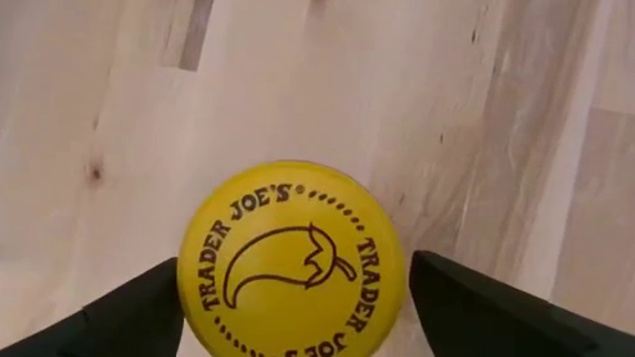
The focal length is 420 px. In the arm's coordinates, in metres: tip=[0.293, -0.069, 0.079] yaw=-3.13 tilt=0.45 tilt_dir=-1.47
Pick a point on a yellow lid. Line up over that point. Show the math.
Yellow lid: pixel (291, 257)
Going straight down, the gripper lands at: (297, 276)
Offset right in the image ~ -0.003 m
Offset up in the image ~ 0.006 m
Image right, in the arm's axes = (cos(yaw), sin(yaw)) = (cos(-3.13), sin(-3.13)) = (-1.000, -0.012)
Image up, in the arm's axes = (-sin(yaw), cos(yaw)) = (0.012, -1.000)
Move = offset right * image right + offset up * image up = -0.003 * (-1.000, -0.012) + 0.006 * (0.012, -1.000) = (0.003, -0.006) m
Goal = tip + move = (0.293, -0.069) + (0.003, -0.006) = (0.296, -0.075) m
Distance to move = sqrt(0.003**2 + (-0.006)**2) = 0.007 m
Lined up before moving (within 0.02 m)? 0.007 < 0.02, so yes
